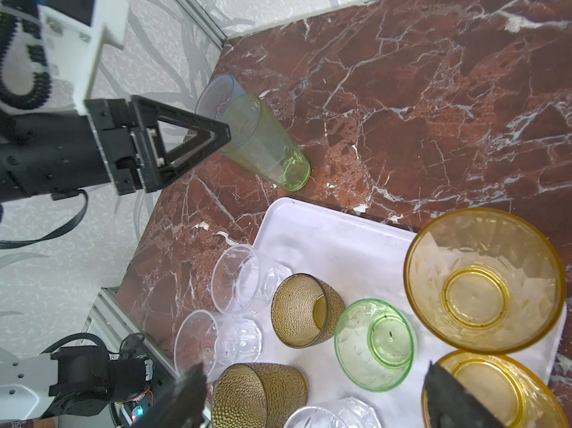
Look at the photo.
Looking down from my wrist, is the tray at pixel x=332, y=243 off to my left?
a. No b. Yes
Answer: a.
How far must I push the gripper forward so the fingertips line up with the tray at pixel x=332, y=243?
a. 27cm b. 37cm c. 52cm
Answer: a.
